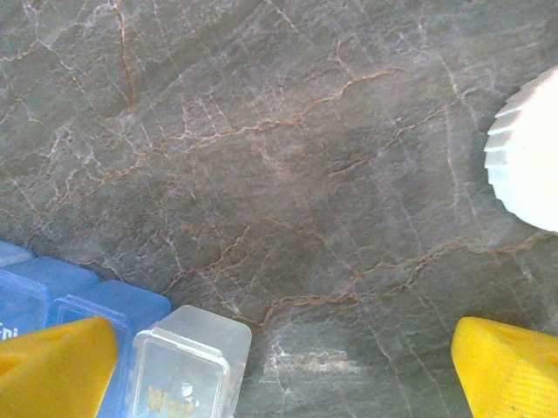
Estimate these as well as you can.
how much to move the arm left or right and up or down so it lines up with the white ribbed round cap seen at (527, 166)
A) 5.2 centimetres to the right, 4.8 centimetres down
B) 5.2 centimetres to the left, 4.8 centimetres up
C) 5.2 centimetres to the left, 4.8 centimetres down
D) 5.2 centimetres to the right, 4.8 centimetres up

D)

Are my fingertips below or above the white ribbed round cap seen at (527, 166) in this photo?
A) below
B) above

A)

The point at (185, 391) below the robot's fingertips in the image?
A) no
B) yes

B)

